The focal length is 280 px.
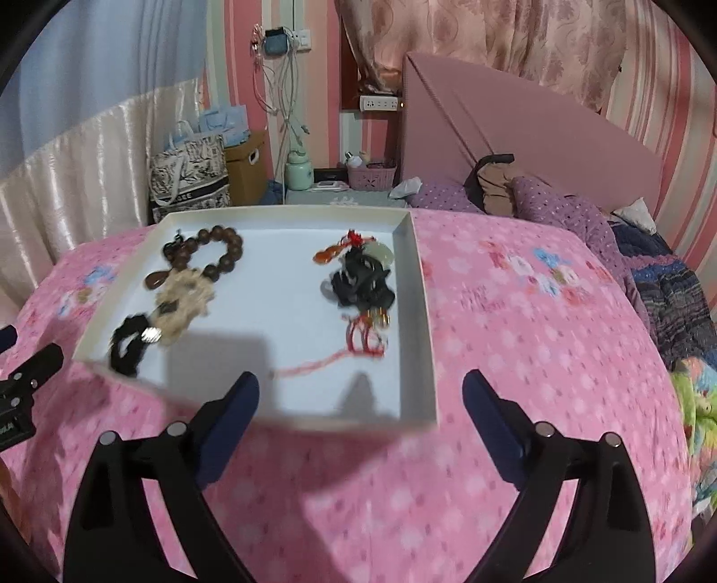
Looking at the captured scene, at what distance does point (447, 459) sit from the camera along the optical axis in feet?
0.526

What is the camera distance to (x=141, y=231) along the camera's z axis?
33.3cm

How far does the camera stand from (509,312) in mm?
238

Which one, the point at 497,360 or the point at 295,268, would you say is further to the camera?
the point at 295,268

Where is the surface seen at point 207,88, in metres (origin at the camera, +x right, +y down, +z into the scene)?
(-0.608, -0.825, 0.750)

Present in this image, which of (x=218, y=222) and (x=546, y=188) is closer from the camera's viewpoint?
(x=218, y=222)

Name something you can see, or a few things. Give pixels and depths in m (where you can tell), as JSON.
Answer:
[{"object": "shallow white tray", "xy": [415, 287], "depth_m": 0.242}, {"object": "pale green stone", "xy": [381, 254]}, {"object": "brown wooden bead bracelet", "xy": [220, 247]}, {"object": "black scrunchie", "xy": [128, 345], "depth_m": 0.189}, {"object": "pink headboard", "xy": [516, 121], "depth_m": 0.832}, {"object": "pink floral blanket", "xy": [516, 323], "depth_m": 0.230}]

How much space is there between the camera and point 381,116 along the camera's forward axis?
3.084ft

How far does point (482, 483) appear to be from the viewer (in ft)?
0.474

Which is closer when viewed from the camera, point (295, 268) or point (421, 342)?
point (421, 342)

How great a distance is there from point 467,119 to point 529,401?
3.387 ft

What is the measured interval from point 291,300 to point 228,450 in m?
0.186

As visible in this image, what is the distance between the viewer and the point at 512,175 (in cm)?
89.7

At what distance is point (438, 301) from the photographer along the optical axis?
251 mm

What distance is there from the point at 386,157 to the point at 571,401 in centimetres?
112.0

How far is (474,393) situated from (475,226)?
29.5 cm

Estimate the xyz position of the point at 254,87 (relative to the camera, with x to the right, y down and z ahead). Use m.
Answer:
(-0.409, -0.803, 0.796)

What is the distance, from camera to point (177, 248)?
28.1 cm
